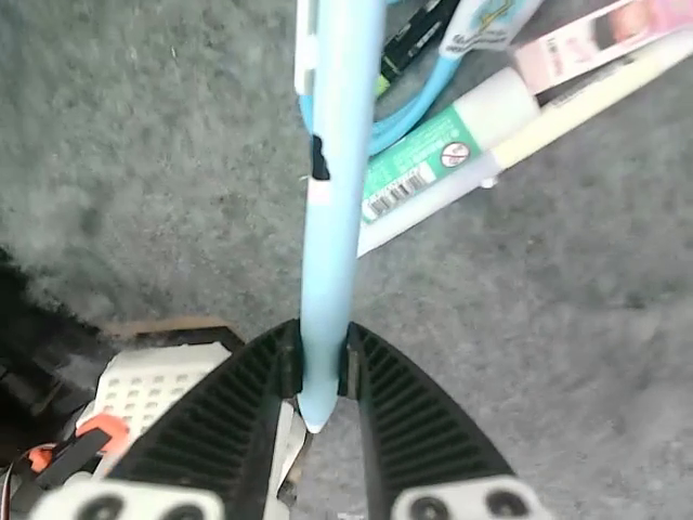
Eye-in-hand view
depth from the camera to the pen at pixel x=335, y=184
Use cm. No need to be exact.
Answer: 10
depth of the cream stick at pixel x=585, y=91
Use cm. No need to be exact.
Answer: 17
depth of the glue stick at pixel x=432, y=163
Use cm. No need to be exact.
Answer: 17
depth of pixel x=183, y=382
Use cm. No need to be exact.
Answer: 21
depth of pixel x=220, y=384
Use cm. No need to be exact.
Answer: 10
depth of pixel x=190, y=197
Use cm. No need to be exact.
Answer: 20
